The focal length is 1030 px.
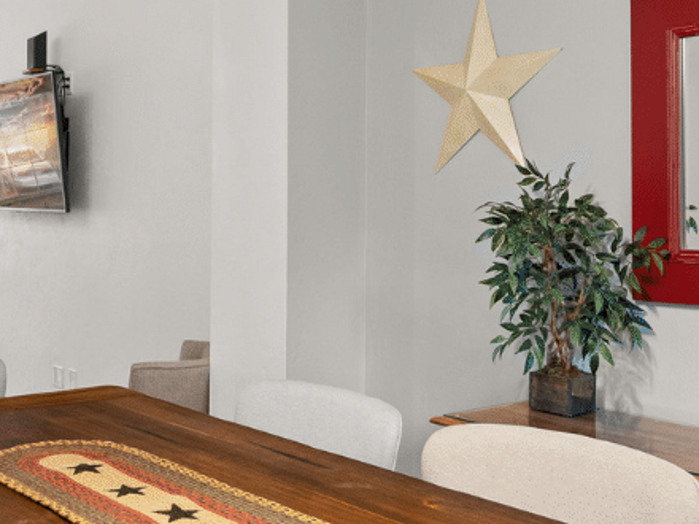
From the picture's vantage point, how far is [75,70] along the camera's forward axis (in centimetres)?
509

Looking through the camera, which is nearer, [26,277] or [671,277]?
[671,277]

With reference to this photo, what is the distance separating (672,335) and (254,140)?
1.49 metres

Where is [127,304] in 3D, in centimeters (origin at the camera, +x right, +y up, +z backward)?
(-104, -20, -471)

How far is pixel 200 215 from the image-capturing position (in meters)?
4.26

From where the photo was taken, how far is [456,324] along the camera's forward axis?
331cm

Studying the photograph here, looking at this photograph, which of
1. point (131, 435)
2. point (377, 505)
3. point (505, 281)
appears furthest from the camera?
point (505, 281)

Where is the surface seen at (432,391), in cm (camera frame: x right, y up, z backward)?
(26, -42, -339)

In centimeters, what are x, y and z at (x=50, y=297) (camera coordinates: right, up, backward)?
(-158, -19, -529)

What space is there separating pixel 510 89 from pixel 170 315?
1.93 meters

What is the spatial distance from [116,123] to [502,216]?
2.50 metres

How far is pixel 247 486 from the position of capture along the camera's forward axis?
169cm

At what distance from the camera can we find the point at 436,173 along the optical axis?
3.37 m

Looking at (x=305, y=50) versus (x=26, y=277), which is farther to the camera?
(x=26, y=277)

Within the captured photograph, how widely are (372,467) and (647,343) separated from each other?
50.0 inches

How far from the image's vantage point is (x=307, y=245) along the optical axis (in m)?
3.43

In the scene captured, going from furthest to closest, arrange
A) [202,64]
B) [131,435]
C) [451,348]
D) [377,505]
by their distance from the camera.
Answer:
[202,64] > [451,348] > [131,435] > [377,505]

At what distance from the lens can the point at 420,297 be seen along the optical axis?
135 inches

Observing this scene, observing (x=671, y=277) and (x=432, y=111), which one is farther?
(x=432, y=111)

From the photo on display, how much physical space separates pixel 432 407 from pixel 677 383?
33.7 inches

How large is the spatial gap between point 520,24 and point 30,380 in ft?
11.4

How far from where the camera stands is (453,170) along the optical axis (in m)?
3.31

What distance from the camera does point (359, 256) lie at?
3.60 meters
